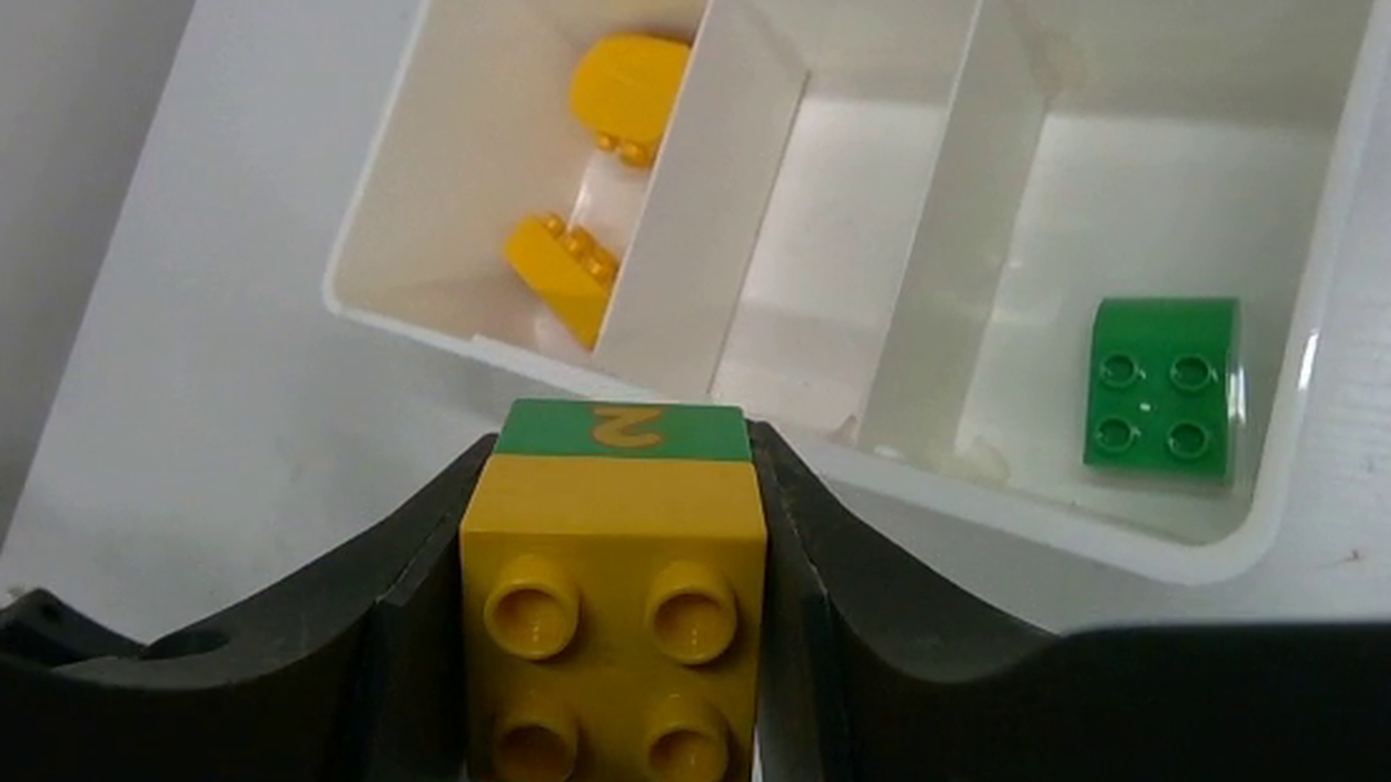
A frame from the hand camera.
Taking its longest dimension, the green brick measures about 45 millimetres.
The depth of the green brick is 238 millimetres.
